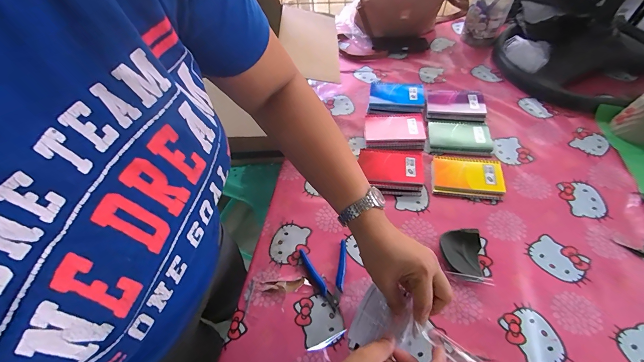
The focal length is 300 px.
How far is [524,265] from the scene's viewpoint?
1.670 ft

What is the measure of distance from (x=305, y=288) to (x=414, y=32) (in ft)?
2.59

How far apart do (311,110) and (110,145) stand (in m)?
0.23

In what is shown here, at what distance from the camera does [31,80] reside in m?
0.15

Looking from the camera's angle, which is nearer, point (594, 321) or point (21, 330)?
point (21, 330)

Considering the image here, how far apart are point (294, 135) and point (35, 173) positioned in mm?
250

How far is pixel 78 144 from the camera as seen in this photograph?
177 mm

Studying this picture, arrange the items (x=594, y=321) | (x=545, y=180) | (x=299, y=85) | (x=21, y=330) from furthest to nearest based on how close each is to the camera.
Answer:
(x=545, y=180) → (x=594, y=321) → (x=299, y=85) → (x=21, y=330)

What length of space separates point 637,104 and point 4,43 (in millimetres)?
913

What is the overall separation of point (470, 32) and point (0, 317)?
103.5 centimetres

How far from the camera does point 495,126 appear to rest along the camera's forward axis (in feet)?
2.27

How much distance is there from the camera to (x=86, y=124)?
0.592 ft

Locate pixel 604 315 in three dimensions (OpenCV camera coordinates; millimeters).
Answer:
(425, 203, 452)

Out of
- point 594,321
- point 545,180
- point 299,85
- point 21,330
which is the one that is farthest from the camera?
point 545,180

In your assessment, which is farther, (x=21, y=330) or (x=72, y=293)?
(x=72, y=293)

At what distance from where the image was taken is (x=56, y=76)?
162mm

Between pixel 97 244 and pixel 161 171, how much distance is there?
0.06m

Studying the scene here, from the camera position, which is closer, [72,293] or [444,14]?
[72,293]

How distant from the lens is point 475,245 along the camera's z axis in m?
0.52

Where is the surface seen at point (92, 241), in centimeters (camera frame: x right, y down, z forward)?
(-13.9, 3.7, 18.2)

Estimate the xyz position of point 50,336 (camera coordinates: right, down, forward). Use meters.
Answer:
(-0.141, 0.081, 0.155)

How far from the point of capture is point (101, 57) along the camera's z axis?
174mm

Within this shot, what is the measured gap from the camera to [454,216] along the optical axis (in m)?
0.56
